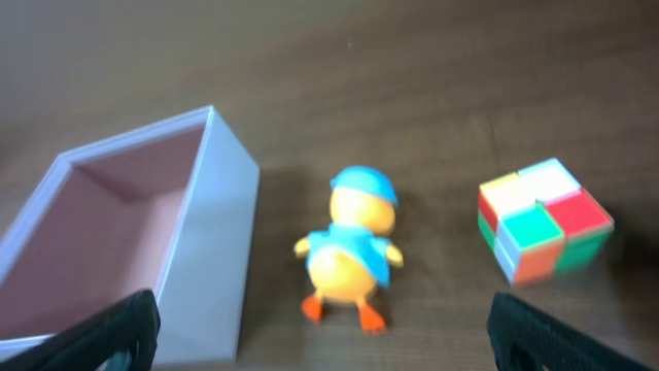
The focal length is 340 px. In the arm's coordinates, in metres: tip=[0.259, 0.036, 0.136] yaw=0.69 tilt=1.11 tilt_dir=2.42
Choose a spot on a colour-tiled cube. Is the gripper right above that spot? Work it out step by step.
Colour-tiled cube: pixel (546, 225)
Where the gripper would land: below the image
Offset right in the image ≈ 0.095 m
Offset up in the image ≈ 0.064 m
Image right, in the arm's axes = (cos(yaw), sin(yaw)) = (cos(0.69), sin(0.69)) = (0.771, 0.637)
Image up, in the arm's axes = (-sin(yaw), cos(yaw)) = (-0.637, 0.771)
Move = offset right * image right + offset up * image up = 0.095 * (0.771, 0.637) + 0.064 * (-0.637, 0.771) = (0.032, 0.110) m
New position = tip + move = (0.259, 0.036) + (0.032, 0.110) = (0.291, 0.146) m
Length of the move = sqrt(0.032^2 + 0.110^2) = 0.115 m
Lined up (within 0.02 m)? 0.115 >= 0.02, so no
